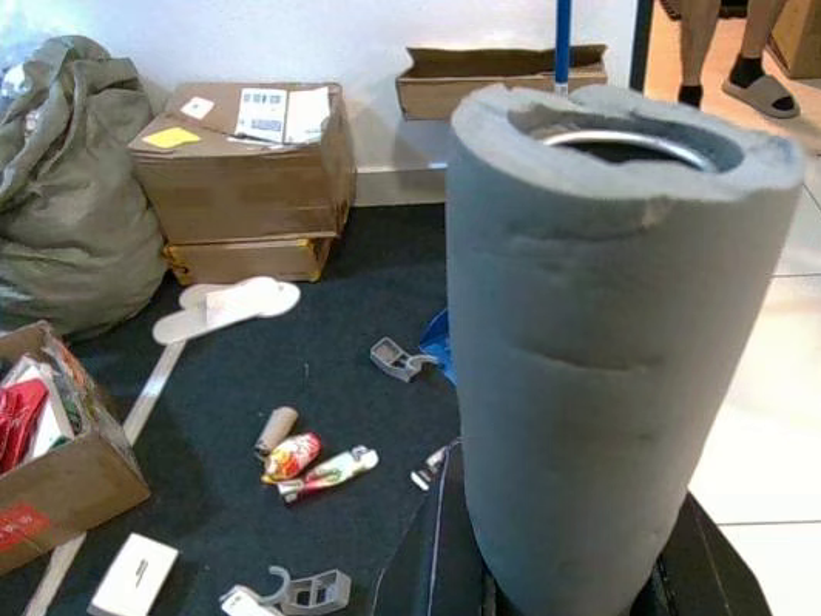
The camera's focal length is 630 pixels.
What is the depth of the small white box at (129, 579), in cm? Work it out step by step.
Real size ≈ 7.2 cm
Edge pixels: (110, 570), (156, 593)
Size in the image = √((156 - 110)² + (593 - 570)²) = 51 px
Depth = focal length × real size / size in the image = 630 × 7.2 / 51 = 88.9 cm
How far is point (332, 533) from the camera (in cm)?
95.3
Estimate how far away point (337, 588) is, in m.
0.859
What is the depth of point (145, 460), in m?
1.064
